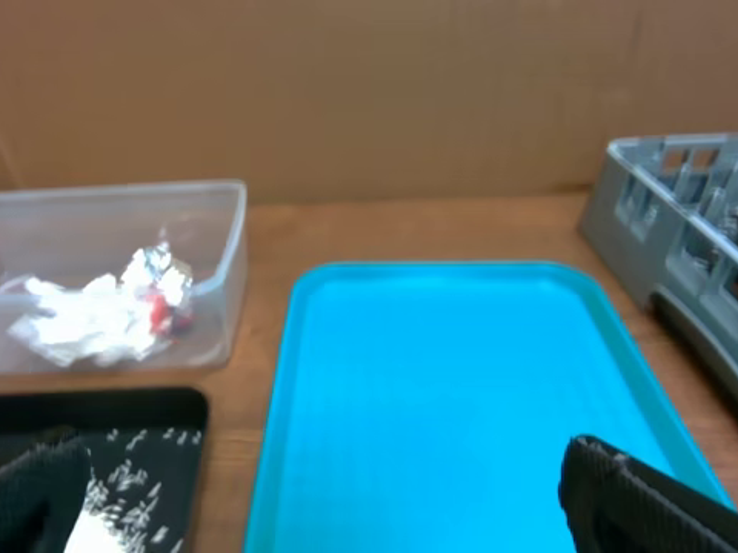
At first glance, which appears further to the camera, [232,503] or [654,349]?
[654,349]

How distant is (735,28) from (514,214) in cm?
31.0

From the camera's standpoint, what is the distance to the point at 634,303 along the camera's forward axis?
518mm

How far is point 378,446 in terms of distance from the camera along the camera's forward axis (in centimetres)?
37.4

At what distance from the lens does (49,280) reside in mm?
539

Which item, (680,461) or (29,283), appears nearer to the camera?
(680,461)

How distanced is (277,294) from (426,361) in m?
0.177

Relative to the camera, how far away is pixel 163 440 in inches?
14.70

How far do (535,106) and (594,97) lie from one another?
0.070m

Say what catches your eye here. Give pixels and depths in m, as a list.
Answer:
- brown cardboard wall (371, 92): 0.614 m

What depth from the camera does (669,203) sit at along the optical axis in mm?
472

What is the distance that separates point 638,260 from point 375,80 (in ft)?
1.152

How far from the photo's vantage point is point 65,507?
8.3 centimetres

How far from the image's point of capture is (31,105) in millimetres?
600

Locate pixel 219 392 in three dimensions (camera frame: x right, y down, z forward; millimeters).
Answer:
(-129, 99, 417)

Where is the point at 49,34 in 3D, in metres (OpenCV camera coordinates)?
(-0.376, -0.286, 0.554)

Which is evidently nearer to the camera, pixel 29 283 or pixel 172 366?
pixel 172 366

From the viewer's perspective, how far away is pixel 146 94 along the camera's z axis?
60.0cm
